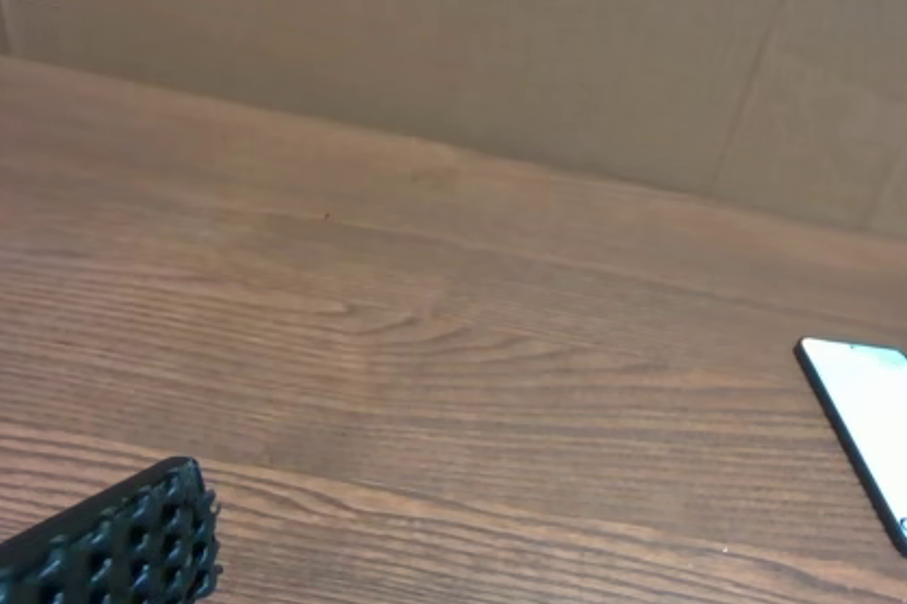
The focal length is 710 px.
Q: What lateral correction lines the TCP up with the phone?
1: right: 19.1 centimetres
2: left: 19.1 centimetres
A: 1
